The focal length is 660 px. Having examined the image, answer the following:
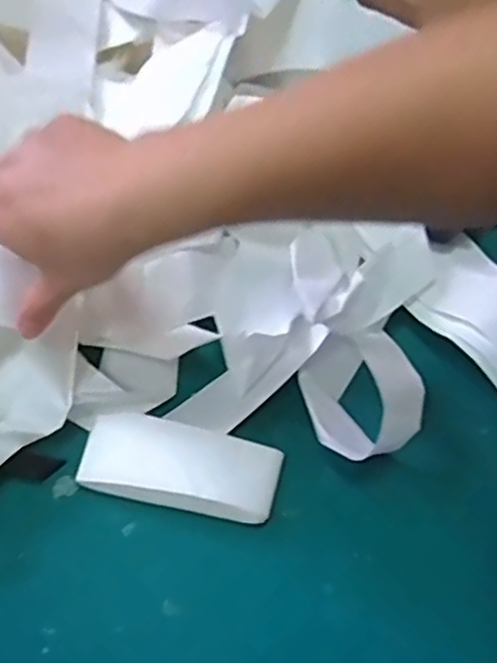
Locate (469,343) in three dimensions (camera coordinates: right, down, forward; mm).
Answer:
(142, 12, 452)

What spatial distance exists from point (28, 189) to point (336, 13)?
0.279 metres

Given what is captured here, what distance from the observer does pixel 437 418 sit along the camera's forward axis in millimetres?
442

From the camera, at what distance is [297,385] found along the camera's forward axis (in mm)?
439

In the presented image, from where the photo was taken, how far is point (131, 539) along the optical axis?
14.65 inches

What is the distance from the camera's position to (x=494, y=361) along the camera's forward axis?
1.459 ft

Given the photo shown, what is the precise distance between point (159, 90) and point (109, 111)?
0.119 ft

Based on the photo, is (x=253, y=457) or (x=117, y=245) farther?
(x=253, y=457)

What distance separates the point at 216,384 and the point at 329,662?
18.7cm

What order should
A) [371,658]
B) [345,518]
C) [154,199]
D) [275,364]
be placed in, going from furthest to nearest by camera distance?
[275,364] → [345,518] → [371,658] → [154,199]

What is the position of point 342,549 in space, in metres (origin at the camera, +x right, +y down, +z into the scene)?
(0.057, 0.132, 0.386)

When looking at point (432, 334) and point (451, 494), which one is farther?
point (432, 334)

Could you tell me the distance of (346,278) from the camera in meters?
0.451

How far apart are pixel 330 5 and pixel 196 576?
1.280ft

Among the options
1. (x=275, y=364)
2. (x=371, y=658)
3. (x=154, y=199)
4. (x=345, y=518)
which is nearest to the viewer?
(x=154, y=199)

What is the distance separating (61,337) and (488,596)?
302 mm

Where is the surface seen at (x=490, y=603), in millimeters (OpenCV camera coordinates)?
(142, 159, 375)

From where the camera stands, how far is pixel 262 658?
13.92 inches

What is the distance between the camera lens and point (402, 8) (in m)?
0.530

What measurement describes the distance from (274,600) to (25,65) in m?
0.388

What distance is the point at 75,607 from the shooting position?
1.131ft

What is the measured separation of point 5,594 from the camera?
0.346m

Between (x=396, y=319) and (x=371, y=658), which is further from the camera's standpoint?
(x=396, y=319)
